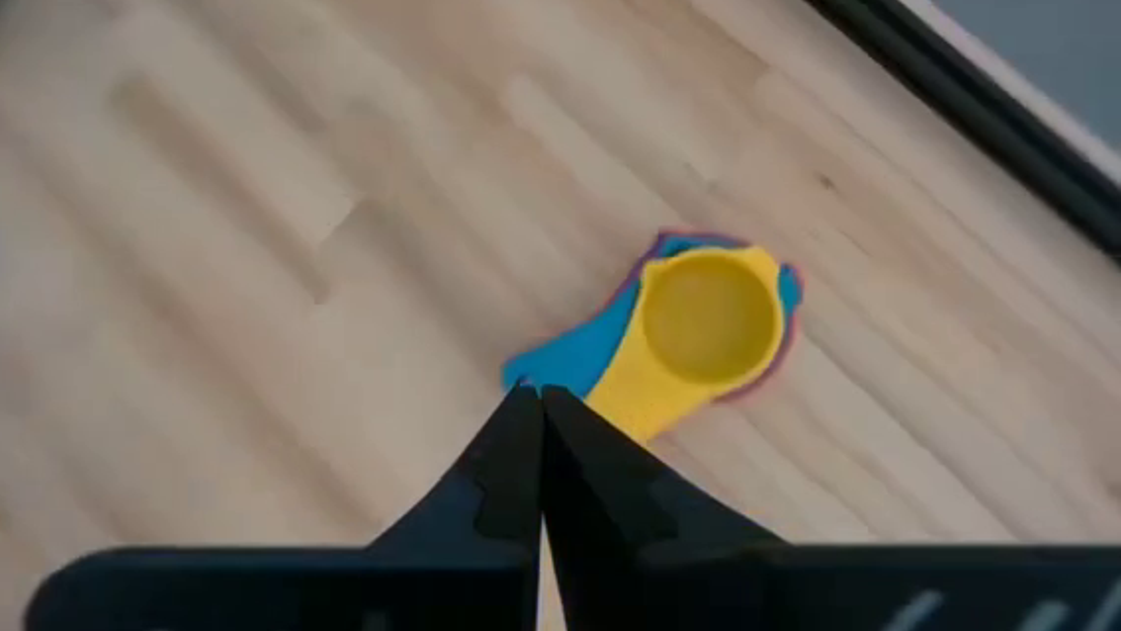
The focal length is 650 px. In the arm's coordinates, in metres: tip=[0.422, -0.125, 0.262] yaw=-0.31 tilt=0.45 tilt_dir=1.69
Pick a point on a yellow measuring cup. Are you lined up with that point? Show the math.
Yellow measuring cup: pixel (706, 335)
Spot straight below the gripper: (589, 359)
Offset right in the picture ≈ 0.054 m
Offset up in the picture ≈ 0.011 m
Picture right, in the arm's axes = (cos(yaw), sin(yaw)) = (cos(-0.31), sin(-0.31)) = (0.952, -0.305)
Picture up, in the arm's axes = (-sin(yaw), cos(yaw)) = (0.305, 0.952)
Move = offset right × picture right + offset up × picture up = 0.054 × (0.952, -0.305) + 0.011 × (0.305, 0.952) = (0.055, -0.006) m
New position = tip + move = (0.422, -0.125) + (0.055, -0.006) = (0.477, -0.131) m
Distance to move = √(0.055² + (-0.006)²) = 0.055 m
Lined up (within 0.02 m)? 0.055 ≥ 0.02, so no
